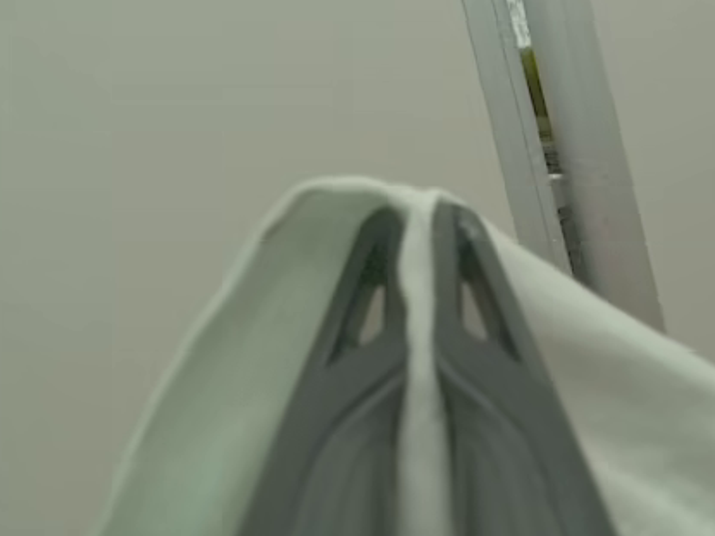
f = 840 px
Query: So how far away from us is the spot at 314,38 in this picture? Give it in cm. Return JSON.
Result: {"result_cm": 45.9}
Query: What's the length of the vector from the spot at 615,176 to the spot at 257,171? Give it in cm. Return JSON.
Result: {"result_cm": 22.2}
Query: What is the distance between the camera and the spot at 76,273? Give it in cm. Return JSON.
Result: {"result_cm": 43.5}
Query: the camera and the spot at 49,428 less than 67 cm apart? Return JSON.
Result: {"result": true}
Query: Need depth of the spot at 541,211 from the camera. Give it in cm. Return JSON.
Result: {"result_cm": 49.5}
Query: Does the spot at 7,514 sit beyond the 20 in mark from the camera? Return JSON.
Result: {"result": false}
